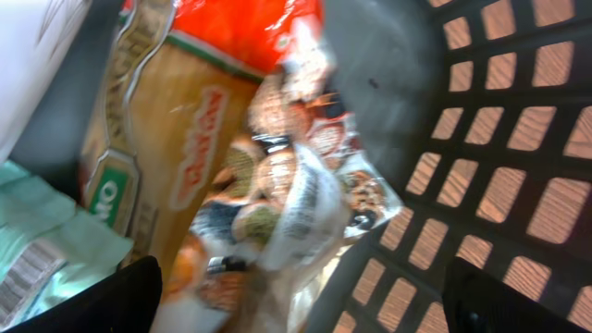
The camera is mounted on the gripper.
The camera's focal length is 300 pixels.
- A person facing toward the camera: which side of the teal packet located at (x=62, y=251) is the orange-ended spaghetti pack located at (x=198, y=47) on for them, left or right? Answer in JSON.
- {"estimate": "left"}
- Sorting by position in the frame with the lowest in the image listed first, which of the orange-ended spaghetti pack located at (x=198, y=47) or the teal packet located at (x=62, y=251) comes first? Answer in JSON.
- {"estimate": "the teal packet"}
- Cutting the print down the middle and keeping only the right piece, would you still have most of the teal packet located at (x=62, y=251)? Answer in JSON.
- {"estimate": "no"}
